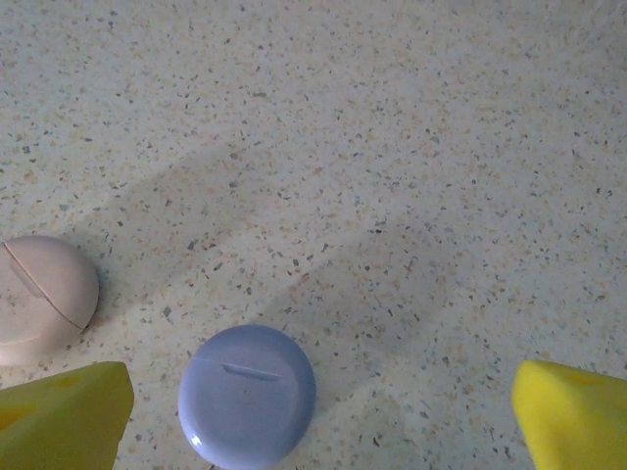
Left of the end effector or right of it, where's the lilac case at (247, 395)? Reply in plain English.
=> I'd say left.
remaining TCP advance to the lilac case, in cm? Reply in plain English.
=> The lilac case is 2.5 centimeters ahead.
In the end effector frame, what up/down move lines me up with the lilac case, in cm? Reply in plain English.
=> 3.3 centimeters down in the wrist view.
